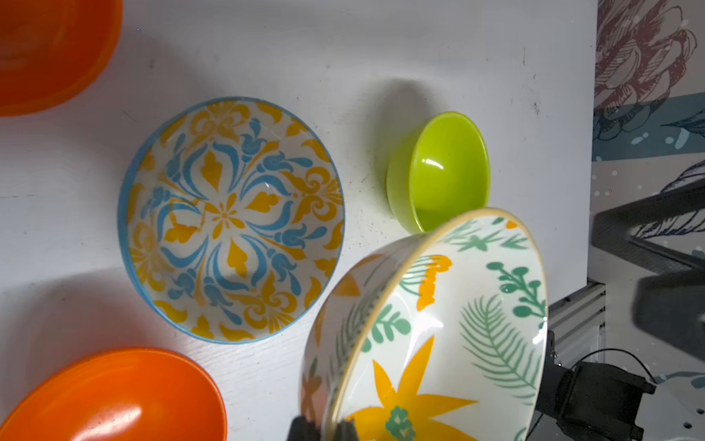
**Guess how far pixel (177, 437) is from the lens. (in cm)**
21 cm

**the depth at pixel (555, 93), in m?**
0.54 m

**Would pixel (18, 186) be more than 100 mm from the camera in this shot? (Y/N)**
Y

